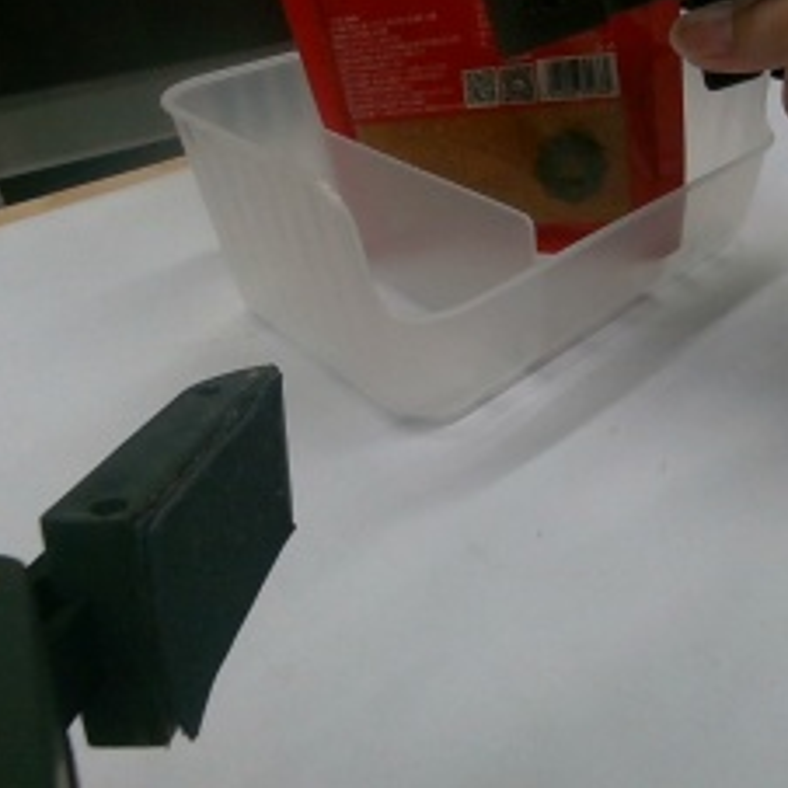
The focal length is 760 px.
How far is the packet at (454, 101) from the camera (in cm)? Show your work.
Actual size ≈ 14.9 cm
Endpoints: (315, 101), (681, 101)
Size in pixels = 681 - 315 = 366 px
Distance from the camera = focal length * actual size / size in pixels = 760 * 14.9 / 366 = 30.9 cm
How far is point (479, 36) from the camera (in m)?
0.289
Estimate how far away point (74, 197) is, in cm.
42.3
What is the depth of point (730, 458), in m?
0.254
